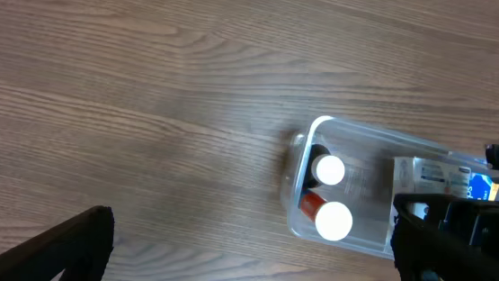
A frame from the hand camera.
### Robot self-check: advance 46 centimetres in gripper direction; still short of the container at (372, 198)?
No

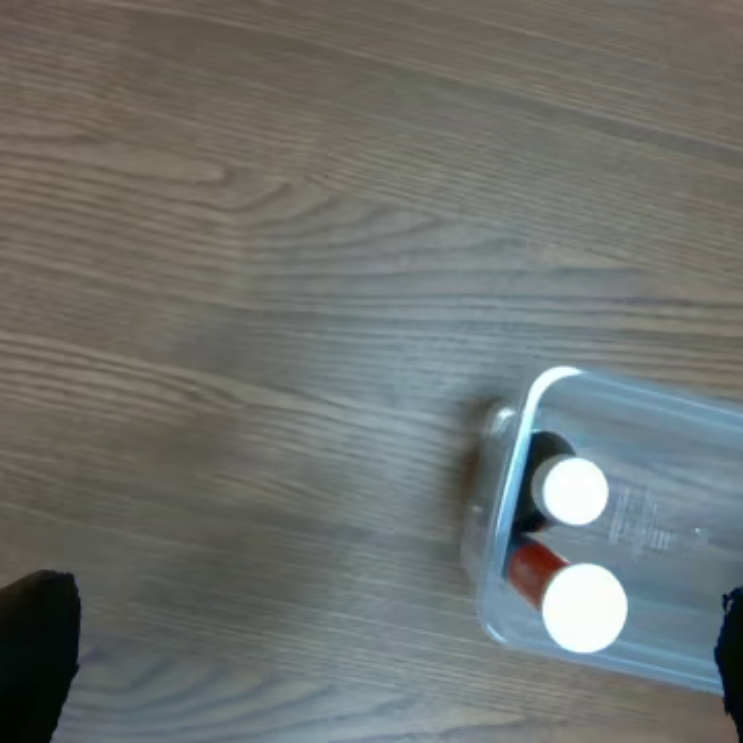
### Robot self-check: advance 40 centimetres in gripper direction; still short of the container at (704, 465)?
No

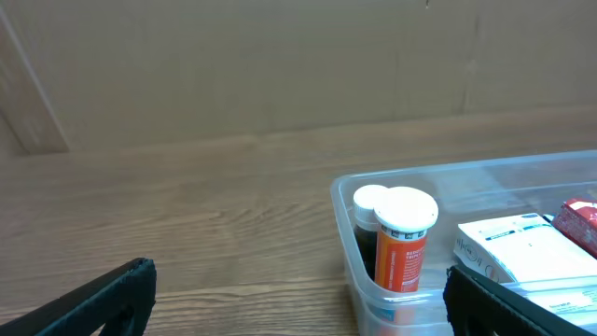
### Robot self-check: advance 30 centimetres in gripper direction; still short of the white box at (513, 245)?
No

